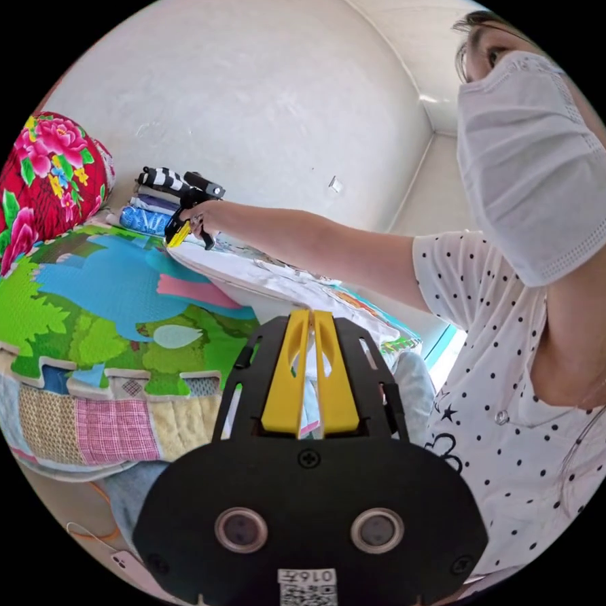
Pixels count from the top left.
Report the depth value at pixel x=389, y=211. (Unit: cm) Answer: 195.9
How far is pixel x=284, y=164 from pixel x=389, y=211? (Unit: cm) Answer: 144.1
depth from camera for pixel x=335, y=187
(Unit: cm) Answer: 141.7
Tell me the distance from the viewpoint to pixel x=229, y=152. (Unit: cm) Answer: 87.1
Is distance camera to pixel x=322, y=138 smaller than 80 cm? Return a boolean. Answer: False
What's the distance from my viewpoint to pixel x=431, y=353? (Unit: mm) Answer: 1700
